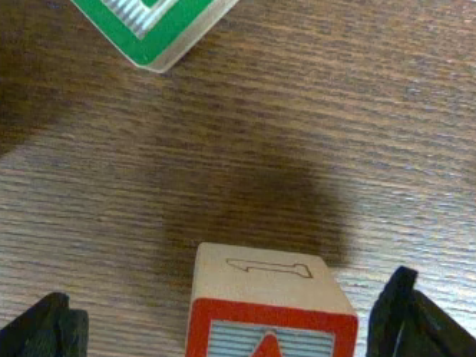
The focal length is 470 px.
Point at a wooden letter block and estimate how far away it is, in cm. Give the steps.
Position in the image: (273, 319)
Edge pixels: (190, 325), (355, 344)
Apparent size = √((355 - 190)² + (344 - 325)²) = 166 px
True size ≈ 3.0 cm
Distance = focal length · true size / apparent size = 470 · 3.0 / 166 = 8.5 cm
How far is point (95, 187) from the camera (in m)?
0.11
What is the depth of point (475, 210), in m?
0.11
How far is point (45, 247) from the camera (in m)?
0.12
